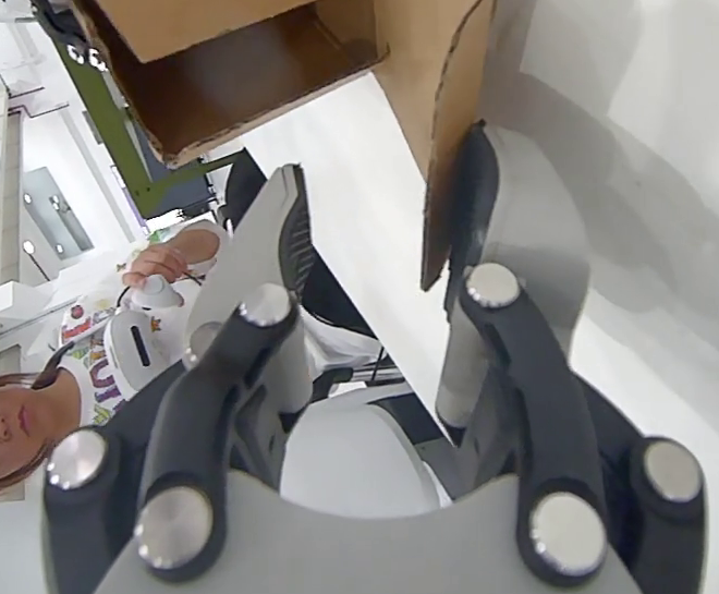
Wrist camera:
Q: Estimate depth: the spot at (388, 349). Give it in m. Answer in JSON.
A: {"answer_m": 0.404}
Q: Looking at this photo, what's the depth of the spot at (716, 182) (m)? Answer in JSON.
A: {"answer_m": 0.079}
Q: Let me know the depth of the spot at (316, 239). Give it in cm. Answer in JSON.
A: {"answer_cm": 46.5}
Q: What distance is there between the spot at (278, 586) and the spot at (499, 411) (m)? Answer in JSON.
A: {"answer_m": 0.037}
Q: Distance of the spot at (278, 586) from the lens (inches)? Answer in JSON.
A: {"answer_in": 2.4}
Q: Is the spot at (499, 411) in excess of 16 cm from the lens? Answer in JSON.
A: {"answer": false}
